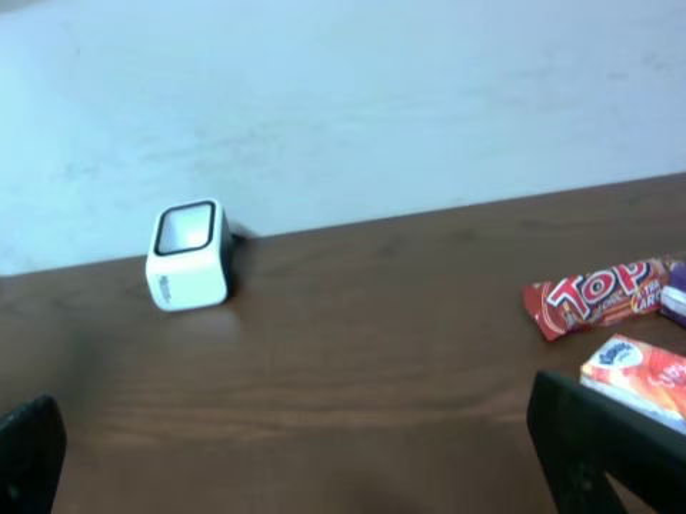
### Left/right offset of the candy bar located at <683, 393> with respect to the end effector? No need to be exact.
234 millimeters to the right or so.

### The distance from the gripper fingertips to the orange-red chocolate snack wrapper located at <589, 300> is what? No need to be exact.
That's about 350 millimeters.

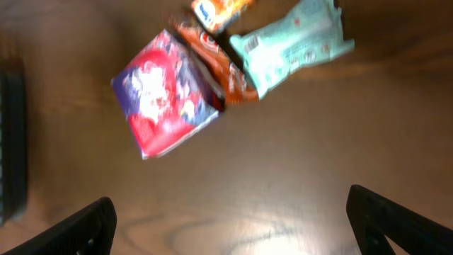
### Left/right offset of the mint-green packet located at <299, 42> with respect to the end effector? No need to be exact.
80 millimeters to the right or so.

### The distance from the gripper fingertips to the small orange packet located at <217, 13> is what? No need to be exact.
That's about 273 millimeters.

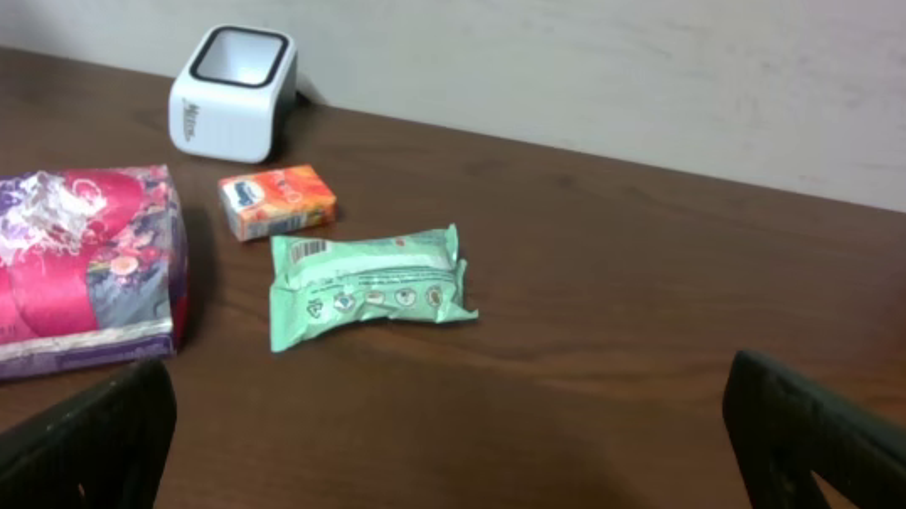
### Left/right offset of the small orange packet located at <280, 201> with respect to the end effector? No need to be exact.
117 millimeters to the left or so.

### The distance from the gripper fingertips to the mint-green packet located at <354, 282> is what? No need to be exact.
That's about 232 millimeters.

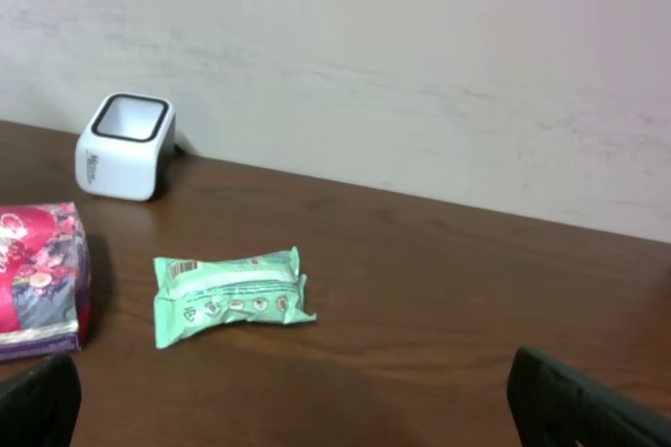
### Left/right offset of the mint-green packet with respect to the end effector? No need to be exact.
54 millimeters to the left or so.

